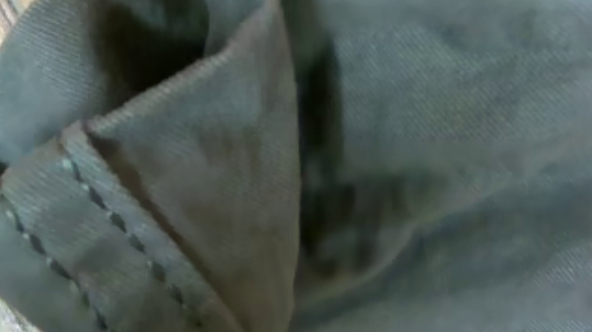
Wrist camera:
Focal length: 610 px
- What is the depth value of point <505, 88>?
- approx. 3.5 inches
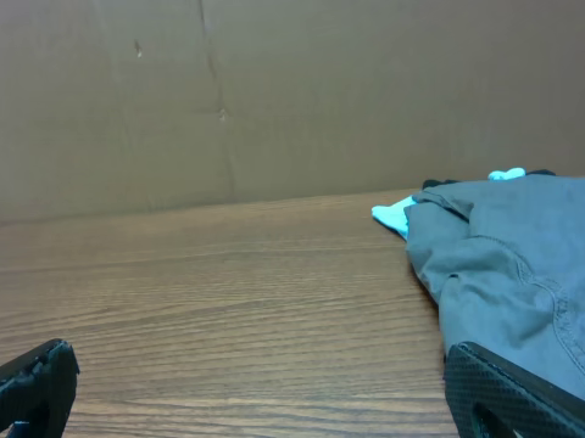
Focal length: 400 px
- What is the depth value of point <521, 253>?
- approx. 13.9 inches
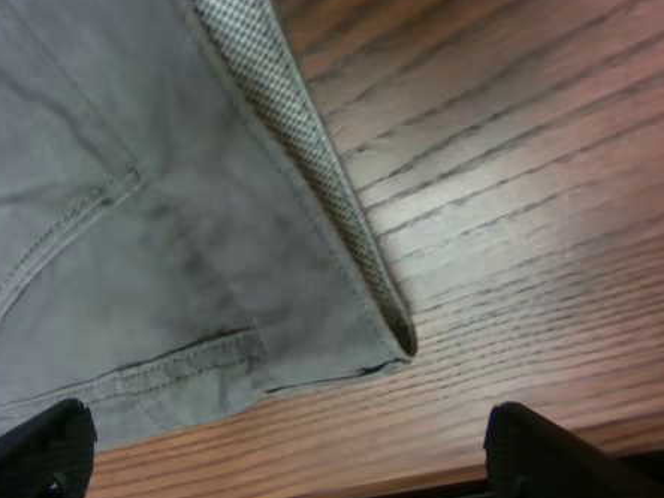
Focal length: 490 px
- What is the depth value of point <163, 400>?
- approx. 7.2 inches
